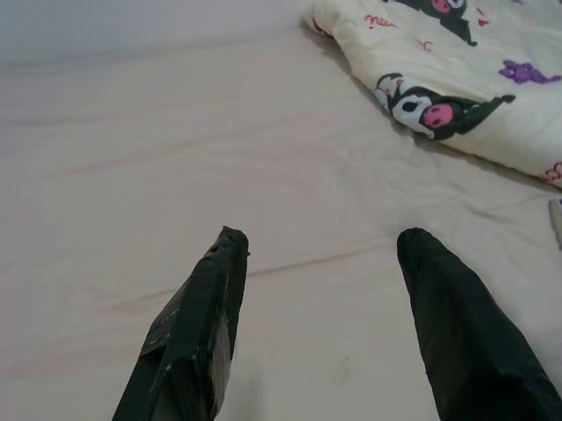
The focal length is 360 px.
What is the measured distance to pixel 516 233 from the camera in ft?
1.51

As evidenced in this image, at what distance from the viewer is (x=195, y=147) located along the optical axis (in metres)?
0.56

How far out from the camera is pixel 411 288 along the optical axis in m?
0.10

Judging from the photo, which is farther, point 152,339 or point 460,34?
point 460,34

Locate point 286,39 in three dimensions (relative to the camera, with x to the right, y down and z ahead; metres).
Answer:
(0.005, -0.395, 0.821)

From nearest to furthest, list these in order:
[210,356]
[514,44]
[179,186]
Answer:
[210,356], [179,186], [514,44]

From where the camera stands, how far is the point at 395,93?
1.910ft

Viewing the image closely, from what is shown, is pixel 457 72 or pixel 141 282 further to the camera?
pixel 457 72

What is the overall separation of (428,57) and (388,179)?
0.29 metres

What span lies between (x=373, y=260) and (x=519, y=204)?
9.22 inches

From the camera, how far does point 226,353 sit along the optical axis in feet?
0.25

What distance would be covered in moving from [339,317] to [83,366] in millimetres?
256

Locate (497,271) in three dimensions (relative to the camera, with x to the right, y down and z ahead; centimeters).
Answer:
(25.3, 7.2, 42.5)

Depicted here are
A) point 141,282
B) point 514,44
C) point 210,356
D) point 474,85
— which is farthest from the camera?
point 514,44

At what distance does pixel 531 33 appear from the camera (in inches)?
30.45

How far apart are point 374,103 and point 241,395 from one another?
1.700ft

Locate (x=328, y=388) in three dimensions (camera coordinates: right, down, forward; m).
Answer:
(0.042, 0.168, 0.338)

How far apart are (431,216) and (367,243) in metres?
0.10

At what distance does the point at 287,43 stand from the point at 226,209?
0.51 m

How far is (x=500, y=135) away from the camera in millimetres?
494

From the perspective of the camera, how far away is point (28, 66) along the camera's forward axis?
796 mm

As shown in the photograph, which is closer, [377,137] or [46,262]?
[46,262]

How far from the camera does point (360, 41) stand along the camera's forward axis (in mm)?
667
